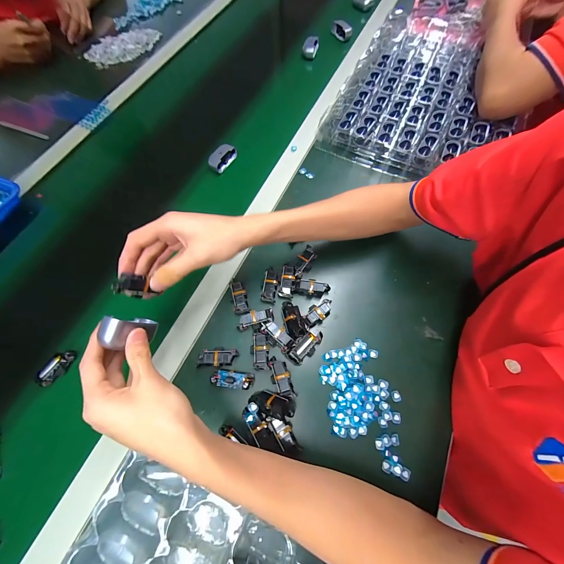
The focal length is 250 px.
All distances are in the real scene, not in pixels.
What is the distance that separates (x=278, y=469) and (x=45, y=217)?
0.594 meters

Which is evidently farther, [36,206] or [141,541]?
[36,206]

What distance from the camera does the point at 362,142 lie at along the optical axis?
1.524 feet

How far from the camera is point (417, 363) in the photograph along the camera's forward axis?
0.342m

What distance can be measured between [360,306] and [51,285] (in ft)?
1.774

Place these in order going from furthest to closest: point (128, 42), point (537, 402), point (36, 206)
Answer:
point (128, 42) > point (36, 206) > point (537, 402)

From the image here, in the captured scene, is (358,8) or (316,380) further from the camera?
(358,8)

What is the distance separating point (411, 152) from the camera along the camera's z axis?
448 millimetres

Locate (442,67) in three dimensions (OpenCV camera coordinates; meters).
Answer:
(0.342, -0.456, 0.538)

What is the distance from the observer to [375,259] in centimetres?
40.2

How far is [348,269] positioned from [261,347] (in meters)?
0.182

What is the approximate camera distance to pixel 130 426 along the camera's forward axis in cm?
20.3

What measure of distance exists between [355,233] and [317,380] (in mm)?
207

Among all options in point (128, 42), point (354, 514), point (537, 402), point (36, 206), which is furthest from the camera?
point (128, 42)

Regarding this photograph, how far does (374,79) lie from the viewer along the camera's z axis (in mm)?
522

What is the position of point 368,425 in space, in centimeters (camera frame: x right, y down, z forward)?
(10.7, 17.7, 31.1)

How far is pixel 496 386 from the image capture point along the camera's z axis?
231 millimetres

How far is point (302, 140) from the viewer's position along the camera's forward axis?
0.506 m

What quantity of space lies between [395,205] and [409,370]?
22.2 centimetres

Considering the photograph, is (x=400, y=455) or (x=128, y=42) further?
(x=128, y=42)

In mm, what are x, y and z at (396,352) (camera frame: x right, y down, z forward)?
(157, 98, 348)

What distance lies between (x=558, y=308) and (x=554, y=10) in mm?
864

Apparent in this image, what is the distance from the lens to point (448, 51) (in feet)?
1.883
